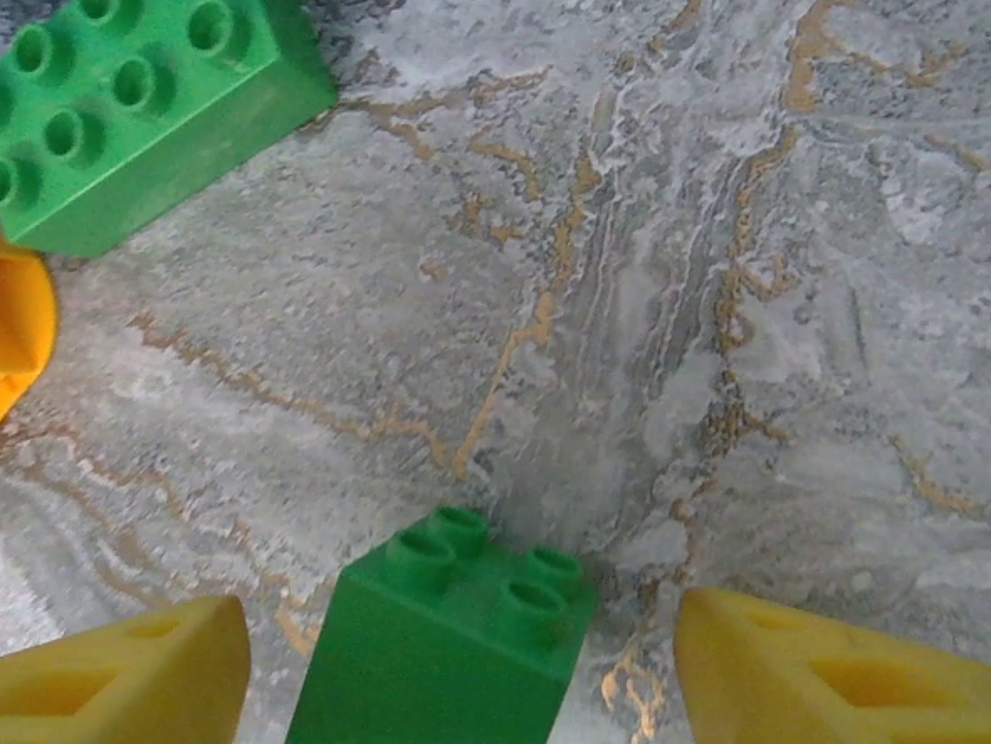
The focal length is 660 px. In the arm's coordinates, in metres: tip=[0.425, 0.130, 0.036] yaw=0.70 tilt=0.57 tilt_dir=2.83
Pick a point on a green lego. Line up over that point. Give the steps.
Green lego: pixel (123, 103)
Going straight down, the gripper lands at: (463, 625)
Gap right in the image ≈ -0.055 m
Gap up in the image ≈ 0.081 m
Image right, in the arm's axes = (cos(yaw), sin(yaw)) = (cos(0.70), sin(0.70)) = (0.765, 0.644)
Image up, in the arm's axes = (-sin(yaw), cos(yaw)) = (-0.644, 0.765)
Move = gap right × image right + gap up × image up = -0.055 × (0.765, 0.644) + 0.081 × (-0.644, 0.765) = (-0.094, 0.027) m
Goal = tip + move = (0.425, 0.130) + (-0.094, 0.027) = (0.331, 0.157) m
Length of the move = √((-0.094)² + 0.027²) = 0.098 m
Lined up before the move (within 0.02 m)? 0.098 ≥ 0.02, so no
